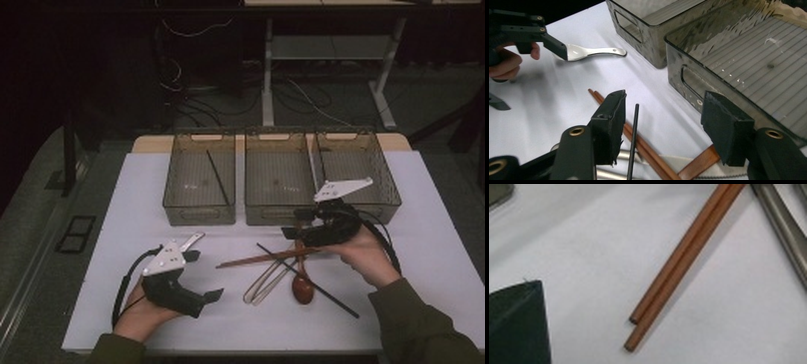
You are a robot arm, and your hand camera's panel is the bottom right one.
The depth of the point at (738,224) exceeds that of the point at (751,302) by 3.3 centimeters.
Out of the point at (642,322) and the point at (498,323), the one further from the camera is the point at (642,322).
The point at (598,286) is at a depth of 17.4 centimeters.
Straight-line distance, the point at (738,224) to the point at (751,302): 5.2 centimeters.
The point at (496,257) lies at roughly 18.4 centimeters from the camera.
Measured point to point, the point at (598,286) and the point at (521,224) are 5.6 centimeters apart.
